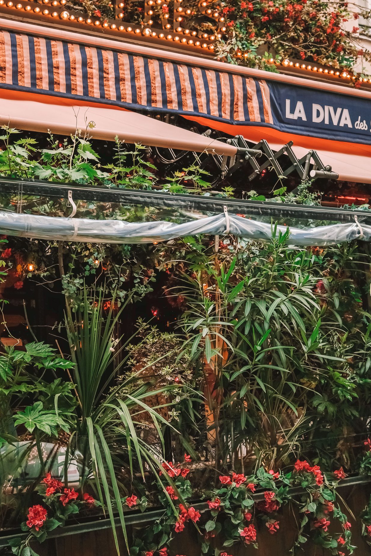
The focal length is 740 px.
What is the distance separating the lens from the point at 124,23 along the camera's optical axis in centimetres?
803

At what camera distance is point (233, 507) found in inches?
175

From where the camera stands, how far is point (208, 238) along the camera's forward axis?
15.6 ft

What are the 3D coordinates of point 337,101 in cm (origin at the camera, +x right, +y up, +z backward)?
(179, 210, -872)

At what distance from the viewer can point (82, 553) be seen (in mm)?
3981

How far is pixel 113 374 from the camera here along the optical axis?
164 inches

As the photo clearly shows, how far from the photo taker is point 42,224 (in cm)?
386

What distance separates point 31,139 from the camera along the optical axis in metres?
4.49

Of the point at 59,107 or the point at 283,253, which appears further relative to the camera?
the point at 59,107

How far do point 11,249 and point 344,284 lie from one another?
2294mm

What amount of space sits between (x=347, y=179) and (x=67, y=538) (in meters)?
5.16

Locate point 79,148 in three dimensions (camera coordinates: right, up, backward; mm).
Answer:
(-632, 772, -4368)

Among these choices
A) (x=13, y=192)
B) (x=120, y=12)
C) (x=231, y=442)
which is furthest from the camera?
(x=120, y=12)

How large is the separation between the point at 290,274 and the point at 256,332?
1.50ft

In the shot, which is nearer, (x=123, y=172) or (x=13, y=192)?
(x=13, y=192)

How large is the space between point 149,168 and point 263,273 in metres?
3.38

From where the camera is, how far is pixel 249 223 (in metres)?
4.52

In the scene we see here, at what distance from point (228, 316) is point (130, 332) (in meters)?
1.33

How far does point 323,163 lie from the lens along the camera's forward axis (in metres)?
8.01

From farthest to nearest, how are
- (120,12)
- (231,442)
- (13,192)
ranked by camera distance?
(120,12) > (231,442) > (13,192)

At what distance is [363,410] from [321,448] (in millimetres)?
444

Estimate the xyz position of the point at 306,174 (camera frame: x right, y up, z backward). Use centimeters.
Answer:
(111, 95, -680)

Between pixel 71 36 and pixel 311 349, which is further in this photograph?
pixel 71 36
